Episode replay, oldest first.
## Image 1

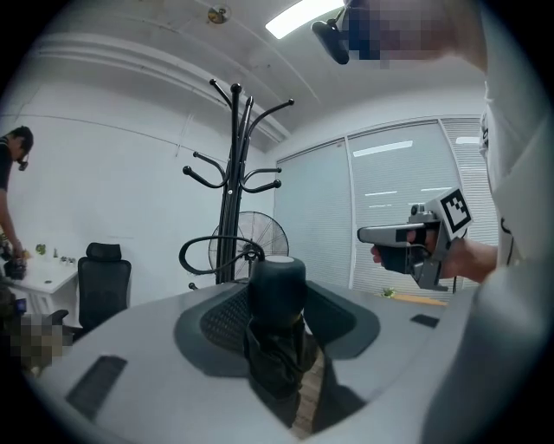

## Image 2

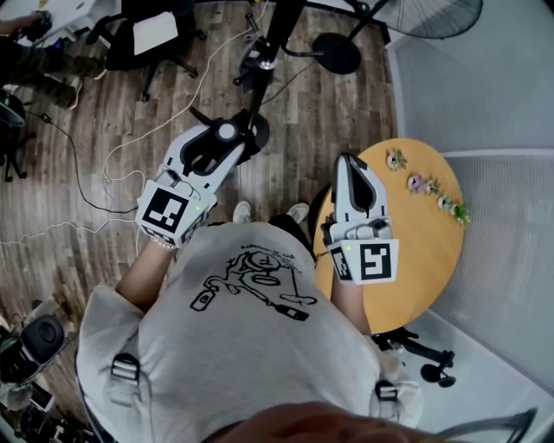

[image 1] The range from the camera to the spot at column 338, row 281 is 4 ft.
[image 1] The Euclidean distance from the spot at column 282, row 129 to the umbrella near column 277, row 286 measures 7 ft.
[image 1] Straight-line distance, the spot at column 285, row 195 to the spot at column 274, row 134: 3 ft.
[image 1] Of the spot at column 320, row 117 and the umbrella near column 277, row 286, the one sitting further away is the spot at column 320, row 117.
